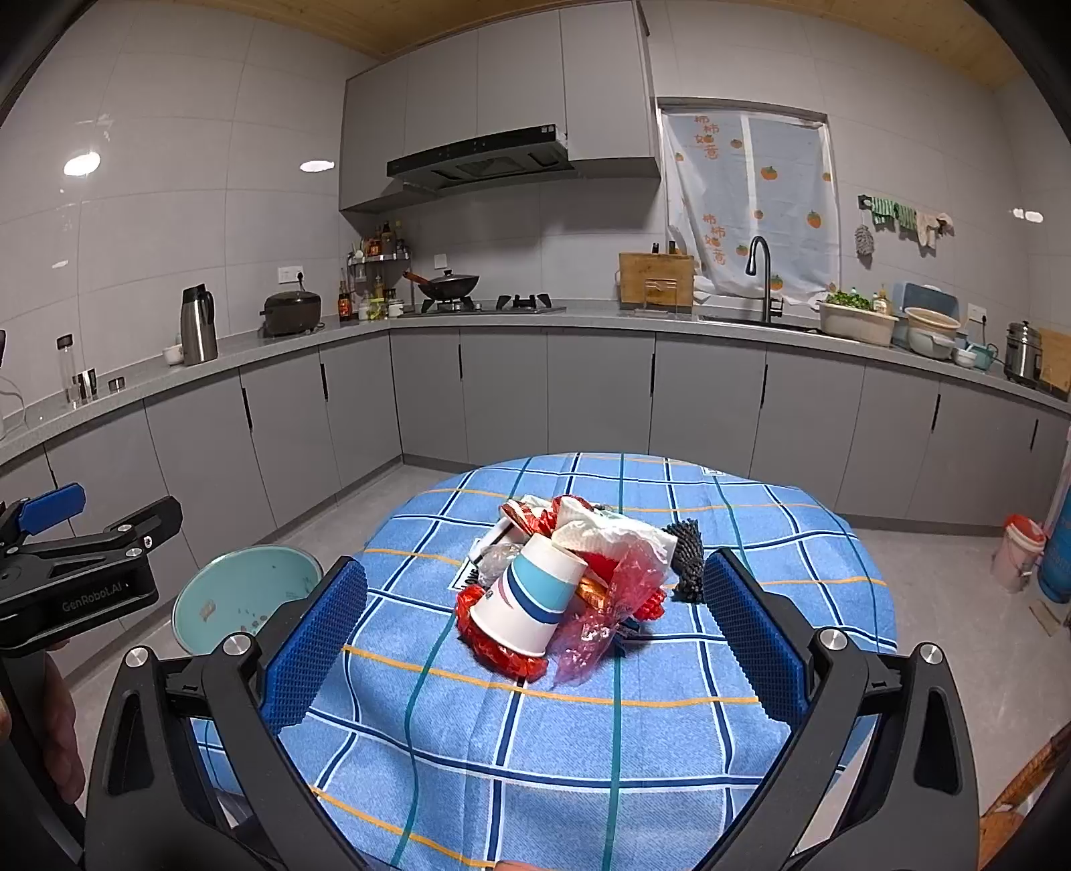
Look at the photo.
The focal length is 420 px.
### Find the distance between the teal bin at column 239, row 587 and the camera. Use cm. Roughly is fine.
Roughly 46 cm from the viewpoint.

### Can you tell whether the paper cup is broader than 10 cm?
No

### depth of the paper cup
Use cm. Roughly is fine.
Its depth is about 30 cm.

